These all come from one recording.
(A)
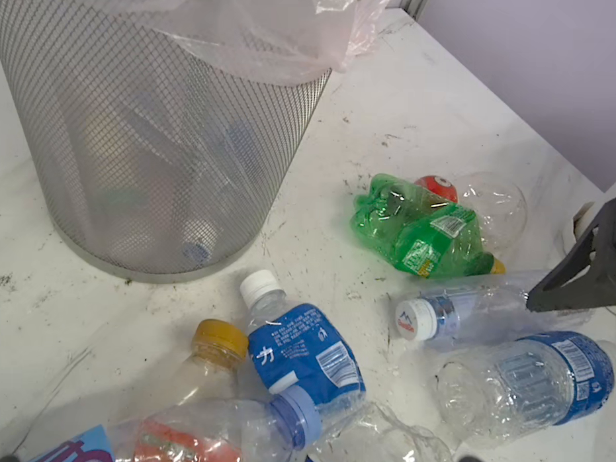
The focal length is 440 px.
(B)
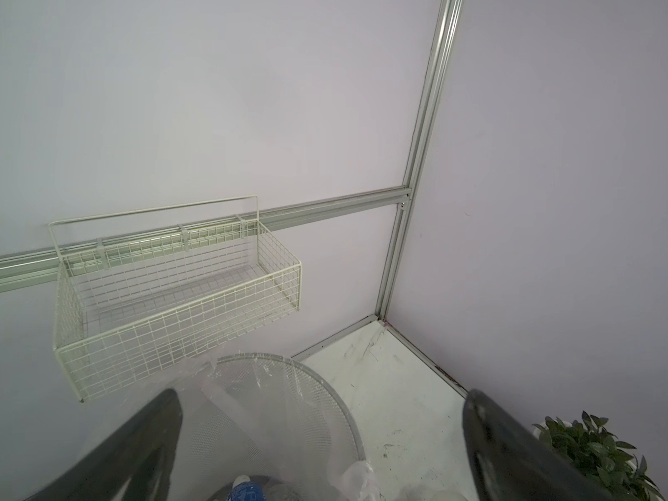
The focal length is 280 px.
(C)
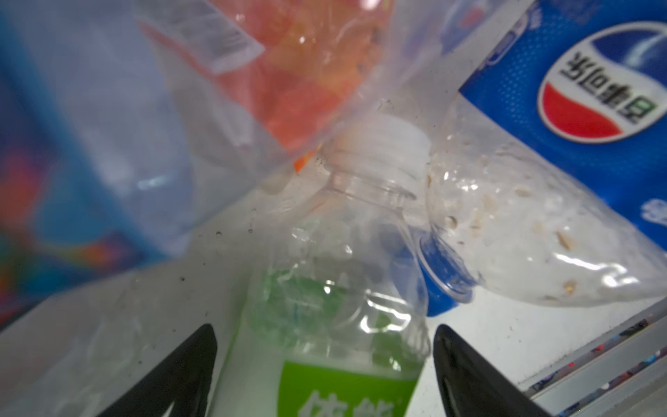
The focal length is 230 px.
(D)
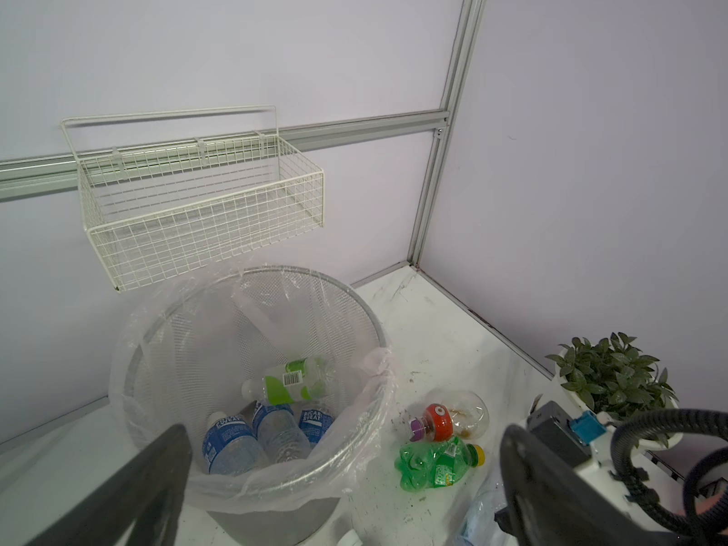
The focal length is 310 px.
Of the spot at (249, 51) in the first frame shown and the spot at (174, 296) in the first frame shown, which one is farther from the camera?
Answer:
The spot at (174, 296) in the first frame shown.
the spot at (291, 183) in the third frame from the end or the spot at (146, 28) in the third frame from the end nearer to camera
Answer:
The spot at (146, 28) in the third frame from the end.
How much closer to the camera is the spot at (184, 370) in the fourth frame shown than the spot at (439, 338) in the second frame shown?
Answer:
0.433 metres.
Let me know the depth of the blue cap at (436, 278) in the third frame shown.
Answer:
Approximately 0.091 metres.
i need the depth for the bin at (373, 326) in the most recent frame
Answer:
Approximately 0.366 metres.
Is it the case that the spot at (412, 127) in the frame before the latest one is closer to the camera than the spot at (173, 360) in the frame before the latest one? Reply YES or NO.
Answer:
NO.
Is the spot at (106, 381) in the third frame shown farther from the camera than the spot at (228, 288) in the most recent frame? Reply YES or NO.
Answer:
NO.
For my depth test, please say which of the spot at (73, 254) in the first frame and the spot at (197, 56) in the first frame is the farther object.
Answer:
The spot at (73, 254) in the first frame.
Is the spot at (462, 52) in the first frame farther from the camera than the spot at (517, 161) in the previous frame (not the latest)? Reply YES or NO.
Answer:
YES.
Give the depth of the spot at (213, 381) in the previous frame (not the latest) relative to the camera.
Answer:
Approximately 0.105 metres.
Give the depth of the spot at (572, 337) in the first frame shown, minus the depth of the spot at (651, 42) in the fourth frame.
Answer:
-0.073 metres.
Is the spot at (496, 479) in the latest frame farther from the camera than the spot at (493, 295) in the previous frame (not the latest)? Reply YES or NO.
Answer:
YES.
